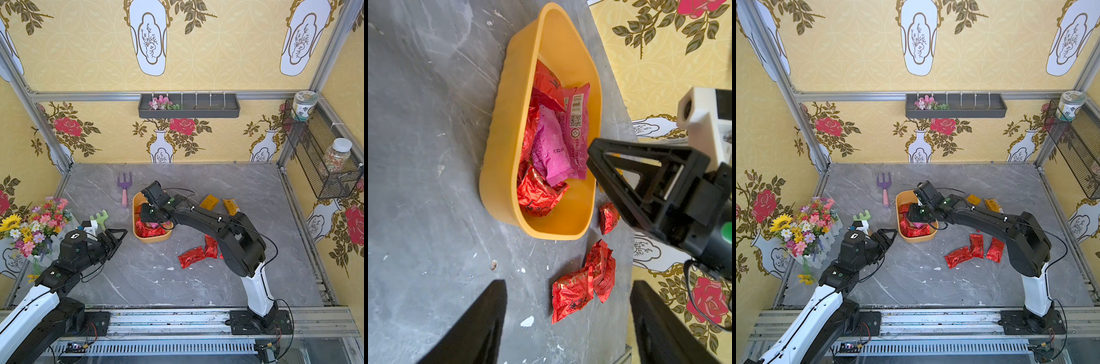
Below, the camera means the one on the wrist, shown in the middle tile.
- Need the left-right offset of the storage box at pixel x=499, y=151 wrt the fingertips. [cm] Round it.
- 6 centimeters left.
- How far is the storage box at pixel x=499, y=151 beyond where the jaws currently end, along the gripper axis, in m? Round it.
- 0.12 meters.
